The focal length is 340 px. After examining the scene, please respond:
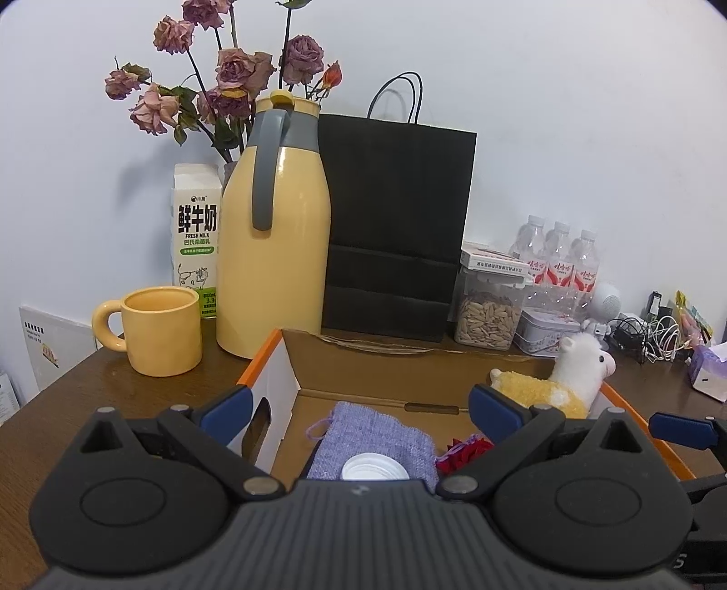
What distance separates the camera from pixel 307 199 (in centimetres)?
35.9

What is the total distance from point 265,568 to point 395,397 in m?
0.31

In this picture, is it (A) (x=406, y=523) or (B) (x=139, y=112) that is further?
(B) (x=139, y=112)

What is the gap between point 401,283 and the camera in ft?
1.66

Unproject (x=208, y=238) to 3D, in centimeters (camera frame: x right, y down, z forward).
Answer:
(-22.1, -9.4, 45.3)

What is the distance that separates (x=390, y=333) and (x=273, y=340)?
10.45 inches

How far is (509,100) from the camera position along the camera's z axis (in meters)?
0.51

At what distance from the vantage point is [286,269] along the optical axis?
36.7 cm

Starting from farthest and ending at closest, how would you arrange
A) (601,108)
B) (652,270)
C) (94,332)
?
1. (652,270)
2. (601,108)
3. (94,332)

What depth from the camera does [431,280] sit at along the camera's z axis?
1.640ft

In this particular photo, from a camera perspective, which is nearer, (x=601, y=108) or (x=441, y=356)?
(x=441, y=356)

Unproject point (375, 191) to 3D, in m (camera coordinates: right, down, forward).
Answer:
(0.022, -0.164, 0.479)

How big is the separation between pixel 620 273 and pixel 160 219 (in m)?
1.01

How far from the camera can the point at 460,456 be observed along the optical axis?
0.23 m

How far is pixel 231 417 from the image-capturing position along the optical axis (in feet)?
0.38

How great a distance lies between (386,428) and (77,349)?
3.075 ft

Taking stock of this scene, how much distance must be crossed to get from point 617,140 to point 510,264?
45.6 centimetres

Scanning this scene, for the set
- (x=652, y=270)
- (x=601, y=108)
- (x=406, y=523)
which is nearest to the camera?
(x=406, y=523)

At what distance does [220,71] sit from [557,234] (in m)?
0.63

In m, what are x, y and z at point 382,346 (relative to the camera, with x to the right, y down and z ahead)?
(0.021, 0.041, 0.322)

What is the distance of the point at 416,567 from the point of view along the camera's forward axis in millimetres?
39

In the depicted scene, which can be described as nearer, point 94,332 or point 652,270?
point 94,332

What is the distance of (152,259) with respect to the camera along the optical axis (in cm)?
62.6
